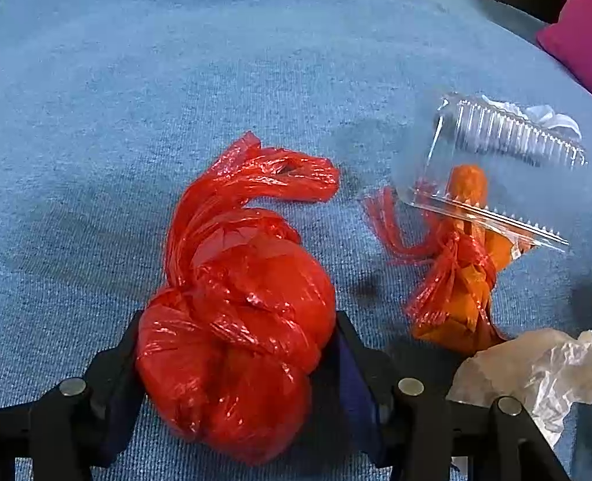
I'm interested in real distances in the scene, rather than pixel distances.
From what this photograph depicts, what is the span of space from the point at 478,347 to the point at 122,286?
0.13m

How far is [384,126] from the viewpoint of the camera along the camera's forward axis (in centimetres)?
18.1

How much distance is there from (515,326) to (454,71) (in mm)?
190

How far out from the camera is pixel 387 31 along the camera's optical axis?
25.0 centimetres

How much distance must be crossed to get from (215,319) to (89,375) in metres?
0.04

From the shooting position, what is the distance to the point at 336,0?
0.905 feet

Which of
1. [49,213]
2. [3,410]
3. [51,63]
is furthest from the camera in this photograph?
[51,63]

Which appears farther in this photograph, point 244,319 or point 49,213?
point 49,213

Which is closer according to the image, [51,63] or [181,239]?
[181,239]

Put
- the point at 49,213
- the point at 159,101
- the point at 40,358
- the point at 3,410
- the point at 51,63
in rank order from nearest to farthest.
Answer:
the point at 3,410 → the point at 40,358 → the point at 49,213 → the point at 159,101 → the point at 51,63

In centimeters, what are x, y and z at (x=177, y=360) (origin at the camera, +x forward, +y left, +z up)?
(8.1, 2.8, -3.0)

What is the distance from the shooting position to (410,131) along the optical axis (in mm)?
182

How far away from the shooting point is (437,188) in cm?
13.1

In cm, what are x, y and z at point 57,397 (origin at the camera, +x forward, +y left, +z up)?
(6.4, 5.4, -3.8)

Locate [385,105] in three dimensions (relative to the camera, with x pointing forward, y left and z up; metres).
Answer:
(0.192, -0.054, 0.077)

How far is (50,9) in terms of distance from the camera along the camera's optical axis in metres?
0.23

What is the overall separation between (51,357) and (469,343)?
0.484 feet

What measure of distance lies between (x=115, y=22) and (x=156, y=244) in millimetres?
234

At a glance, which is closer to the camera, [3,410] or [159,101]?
[3,410]

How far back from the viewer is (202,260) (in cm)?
9.7

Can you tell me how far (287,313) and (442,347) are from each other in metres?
0.07

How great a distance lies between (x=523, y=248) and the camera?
5.07 inches

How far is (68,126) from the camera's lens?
162mm
